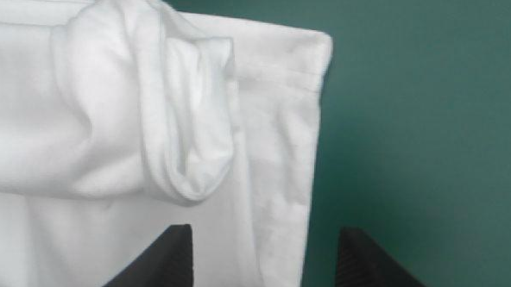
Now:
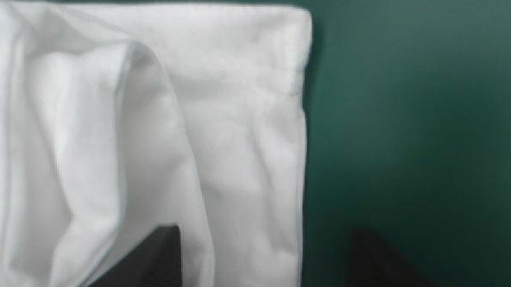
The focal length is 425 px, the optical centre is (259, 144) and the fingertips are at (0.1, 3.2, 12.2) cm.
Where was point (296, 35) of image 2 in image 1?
[324, 51]
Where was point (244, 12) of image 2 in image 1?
[287, 31]
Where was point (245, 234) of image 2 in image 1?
[265, 193]
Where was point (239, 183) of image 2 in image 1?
[263, 155]
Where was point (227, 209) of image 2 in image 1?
[254, 173]
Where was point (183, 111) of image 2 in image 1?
[239, 95]
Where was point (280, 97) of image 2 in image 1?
[307, 93]
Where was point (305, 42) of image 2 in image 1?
[327, 57]
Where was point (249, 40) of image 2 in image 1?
[285, 50]
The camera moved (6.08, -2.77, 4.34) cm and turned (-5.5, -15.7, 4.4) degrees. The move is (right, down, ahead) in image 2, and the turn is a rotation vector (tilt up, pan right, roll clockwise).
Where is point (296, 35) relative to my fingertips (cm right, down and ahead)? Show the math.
Same point in image 1: (324, 51)
Lens distortion: small
Without the rotation = (324, 51) rotated by (5.5, 15.7, -4.4) degrees = (445, -13)
Shift in x = 445 - 296 = 149 px
Pixels from centre = 445 - 259 = 186 px
Depth = (focal length * move right - pixels from centre * move ahead) / shift = (425 * 6.08 - 186 * 4.34) / 149 = (2584 - 807.24) / 149 = 1776.76 / 149 = 11.9 cm
Right of the camera = (x - centre x) * depth / focal length = (296 - 259) * 11.9 / 425 = 1.0 cm
Down from the camera = (y - centre y) * depth / focal length = (35 - 144) * 11.9 / 425 = -3.1 cm
Offset = (right, down, depth) - fingertips = (1.0, -3.1, 11.9) - (0.1, 3.2, 12.2) = (0.9, -6.3, -0.3) cm
Between the fingers? no
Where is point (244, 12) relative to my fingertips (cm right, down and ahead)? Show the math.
Same point in image 1: (287, 31)
Lens distortion: small
Without the rotation = (287, 31) rotated by (5.5, 15.7, -4.4) degrees = (401, -29)
Shift in x = 401 - 244 = 157 px
Pixels from centre = 401 - 259 = 142 px
Depth = (focal length * move right - pixels from centre * move ahead) / shift = (425 * 6.08 - 142 * 4.34) / 157 = (2584 - 616.28) / 157 = 1967.72 / 157 = 12.5 cm
Right of the camera = (x - centre x) * depth / focal length = (244 - 259) * 12.5 / 425 = -0.4 cm
Down from the camera = (y - centre y) * depth / focal length = (12 - 144) * 12.5 / 425 = -3.9 cm
Offset = (right, down, depth) - fingertips = (-0.4, -3.9, 12.5) - (0.1, 3.2, 12.2) = (-0.5, -7.1, 0.3) cm
Between the fingers? no
